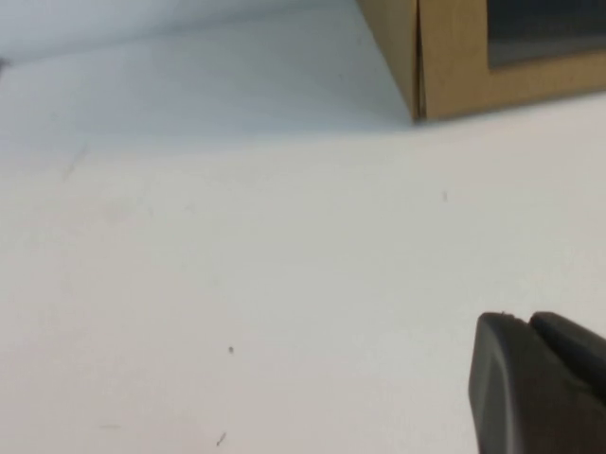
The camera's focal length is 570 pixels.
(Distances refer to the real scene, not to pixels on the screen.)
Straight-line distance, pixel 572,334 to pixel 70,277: 12.6 inches.
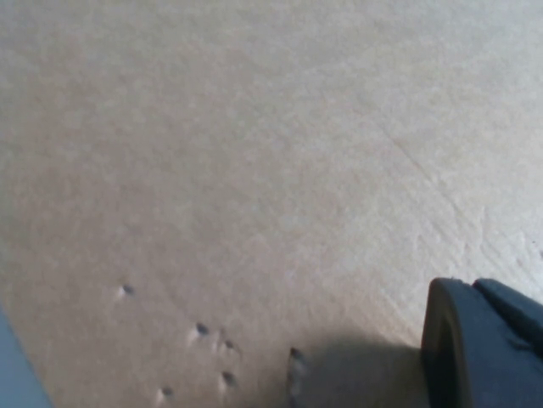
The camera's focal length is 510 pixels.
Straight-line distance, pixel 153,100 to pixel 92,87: 0.5 inches.
